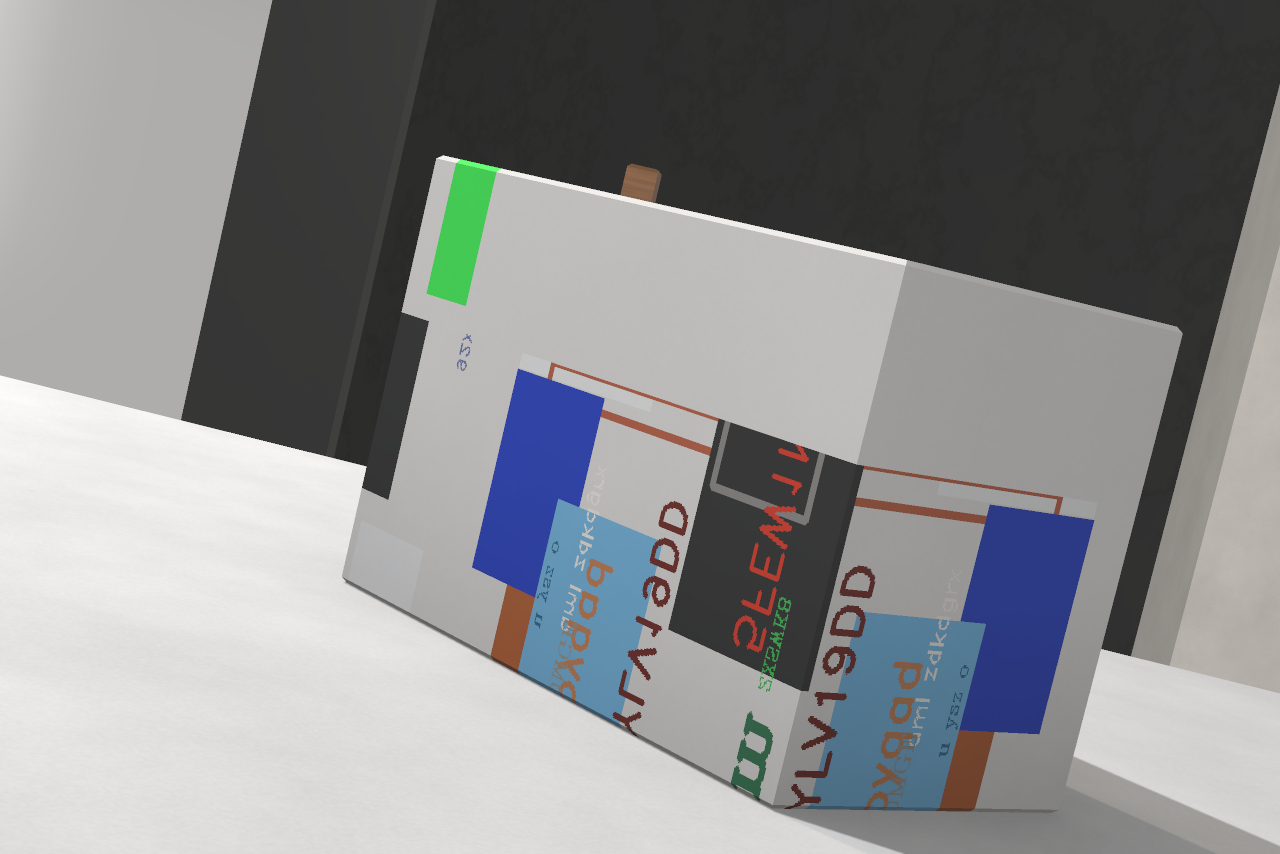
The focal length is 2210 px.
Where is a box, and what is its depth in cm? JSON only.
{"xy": [760, 491], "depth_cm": 32.1}
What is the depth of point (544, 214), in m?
0.37
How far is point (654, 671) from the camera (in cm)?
33.4
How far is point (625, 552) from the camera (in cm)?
34.3
